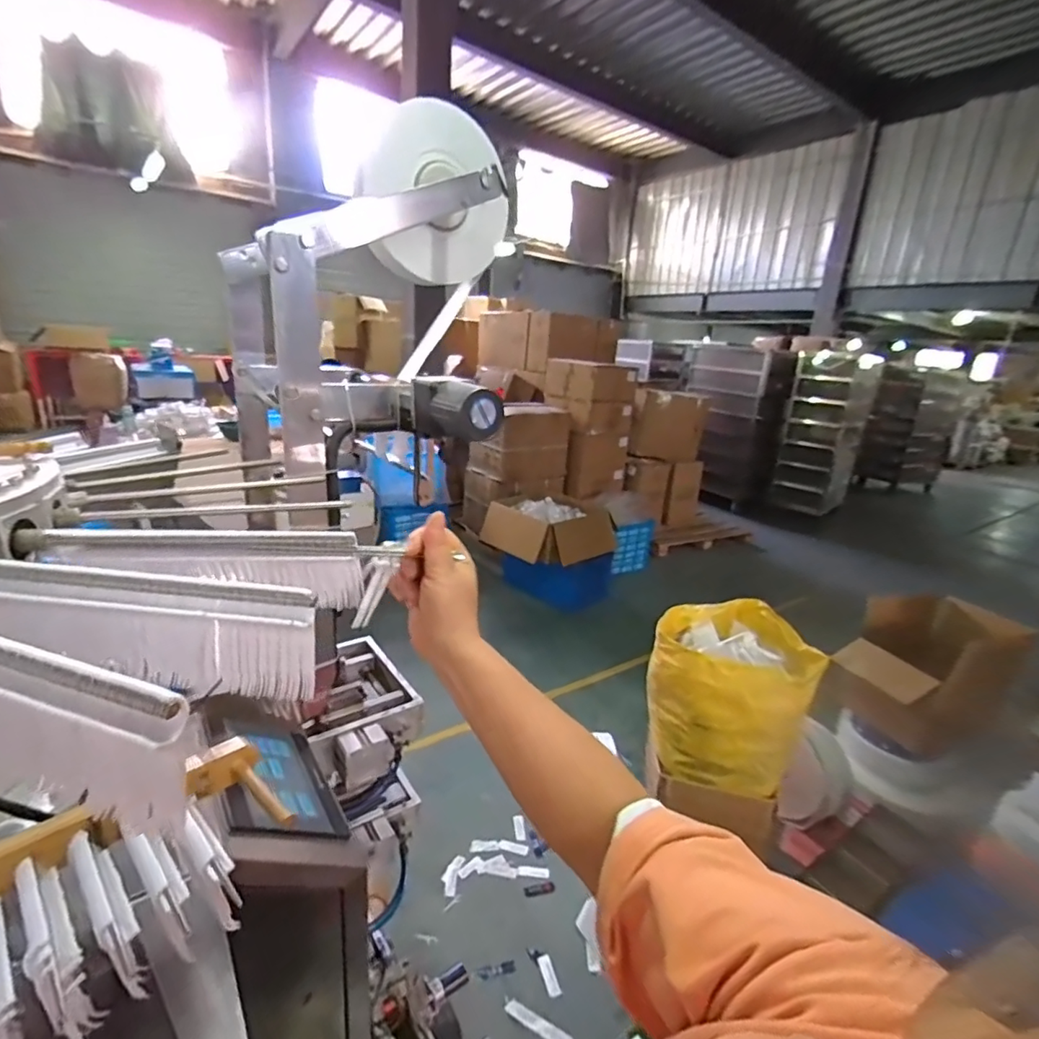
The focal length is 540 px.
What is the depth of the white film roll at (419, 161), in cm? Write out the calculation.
Opposite edges: (431, 97), (431, 286)
Actual size ≈ 29.7 cm
Size in pixels = 286 - 97 = 189 px
Distance = focal length × actual size / size in pixels = 540 × 29.7 / 189 = 84.9 cm
